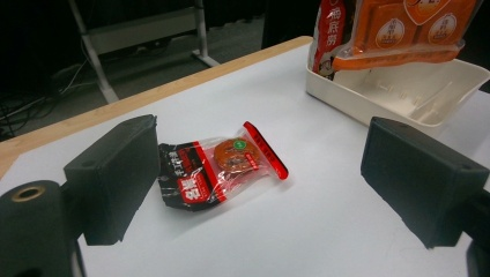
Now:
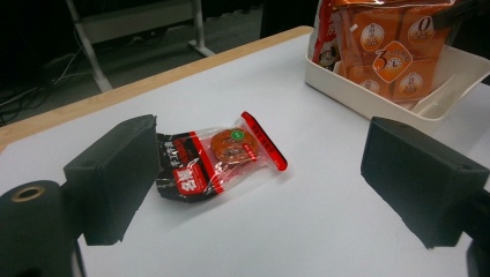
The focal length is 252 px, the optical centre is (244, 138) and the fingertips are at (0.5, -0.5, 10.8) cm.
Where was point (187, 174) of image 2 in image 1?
[191, 183]
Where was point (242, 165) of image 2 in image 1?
[243, 174]
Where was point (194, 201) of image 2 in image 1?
[198, 209]
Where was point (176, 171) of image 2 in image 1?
[180, 180]
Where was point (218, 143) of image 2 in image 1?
[221, 153]
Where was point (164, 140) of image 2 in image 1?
[169, 149]
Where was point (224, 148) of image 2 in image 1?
[227, 157]
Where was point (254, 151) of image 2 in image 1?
[256, 160]
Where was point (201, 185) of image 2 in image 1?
[204, 193]
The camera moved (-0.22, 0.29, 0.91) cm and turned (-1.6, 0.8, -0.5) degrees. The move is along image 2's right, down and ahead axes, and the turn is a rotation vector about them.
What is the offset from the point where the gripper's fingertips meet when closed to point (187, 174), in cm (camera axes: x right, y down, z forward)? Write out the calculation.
Same point in image 1: (191, 183)
Lens distortion: small
With the camera's turn undone = (191, 183) rotated by (1.6, -0.8, 0.5) degrees = (187, 175)
Parallax in y = 175 - 174 = 1 px, too small to triangulate
Estimated depth ≈ 29.7 cm
Right of the camera = (x - centre x) * depth / focal length = (187 - 244) * 29.7 / 252 = -6.7 cm
Down from the camera = (y - centre y) * depth / focal length = (174 - 138) * 29.7 / 252 = 4.2 cm
From the fingertips = (right, down, depth) - fingertips = (-6.7, 4.2, 29.7) - (0.5, -0.5, 10.8) = (-7.2, 4.7, 18.9) cm
Would closing now pinch that exact spot? no
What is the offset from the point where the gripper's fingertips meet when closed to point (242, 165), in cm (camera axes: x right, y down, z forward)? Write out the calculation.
Same point in image 1: (243, 174)
Lens distortion: small
With the camera's turn undone = (243, 174) rotated by (1.6, -0.8, 0.5) degrees = (239, 167)
Parallax in x = 239 - 242 = -3 px, too small to triangulate
Estimated depth ≈ 30.2 cm
Right of the camera = (x - centre x) * depth / focal length = (242 - 244) * 30.2 / 252 = -0.2 cm
Down from the camera = (y - centre y) * depth / focal length = (165 - 138) * 30.2 / 252 = 3.2 cm
From the fingertips = (right, down, depth) - fingertips = (-0.2, 3.2, 30.2) - (0.5, -0.5, 10.8) = (-0.7, 3.7, 19.4) cm
Would closing now pinch that exact spot? no
